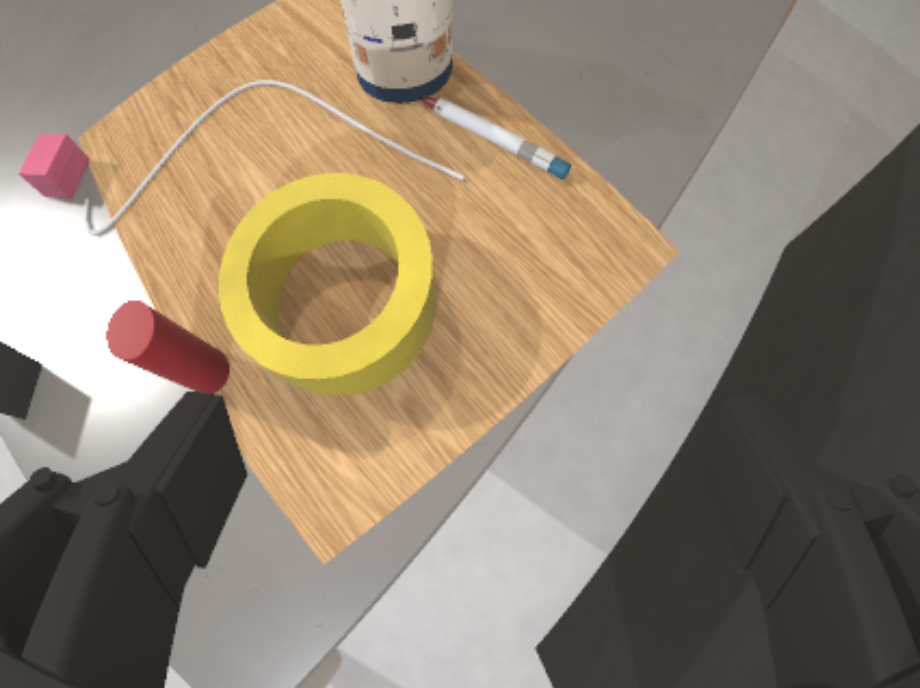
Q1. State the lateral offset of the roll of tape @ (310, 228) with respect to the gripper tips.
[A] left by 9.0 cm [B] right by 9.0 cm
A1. A

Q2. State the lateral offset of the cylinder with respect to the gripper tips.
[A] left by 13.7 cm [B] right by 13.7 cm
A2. A

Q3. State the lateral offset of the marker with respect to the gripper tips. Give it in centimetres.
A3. Right by 1.5 cm

